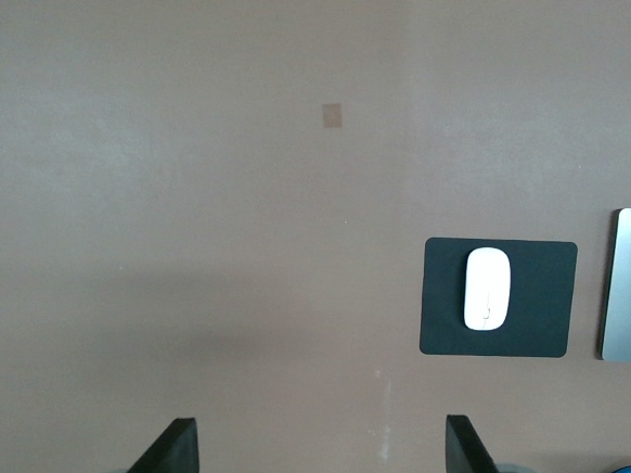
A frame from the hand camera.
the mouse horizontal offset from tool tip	7.5 in right.
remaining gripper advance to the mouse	15.3 in.
